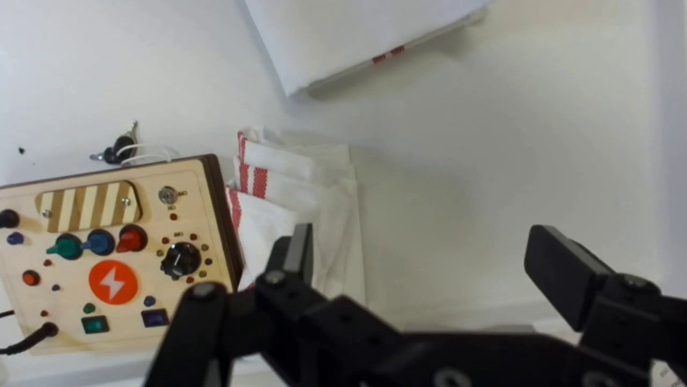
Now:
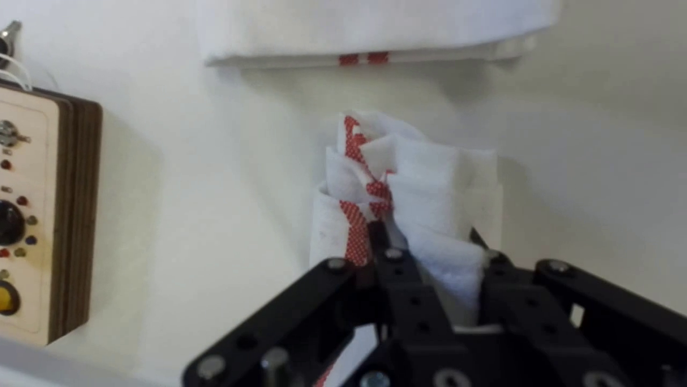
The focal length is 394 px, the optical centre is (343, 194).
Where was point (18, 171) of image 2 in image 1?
[183, 217]
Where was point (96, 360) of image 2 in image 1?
hidden
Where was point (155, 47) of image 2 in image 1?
[243, 99]
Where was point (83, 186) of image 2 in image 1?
[224, 214]
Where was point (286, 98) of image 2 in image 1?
[345, 97]
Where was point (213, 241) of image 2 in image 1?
hidden
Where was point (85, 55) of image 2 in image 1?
[193, 123]
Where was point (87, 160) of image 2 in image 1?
[220, 195]
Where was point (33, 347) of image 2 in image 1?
hidden
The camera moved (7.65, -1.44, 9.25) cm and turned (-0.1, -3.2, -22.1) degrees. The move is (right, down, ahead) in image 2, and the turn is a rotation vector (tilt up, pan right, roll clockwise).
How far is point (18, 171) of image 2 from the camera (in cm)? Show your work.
Same point in image 1: (183, 217)
Lens distortion: small
With the camera's turn undone = (183, 217) rotated by (0.1, 3.2, 22.1) degrees = (211, 159)
Shift in x = 211 - 18 = 193 px
Pixels from centre = 211 - 343 = -132 px
Depth = (focal length * move right - pixels from centre * move ahead) / shift = (394 * 7.65 - (-132) * 9.25) / 193 = (3014.1 - (-1221)) / 193 = 4235.1 / 193 = 21.9 cm
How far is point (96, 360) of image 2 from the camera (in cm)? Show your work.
Same point in image 1: hidden, so can't triangulate
Depth: about 27.0 cm
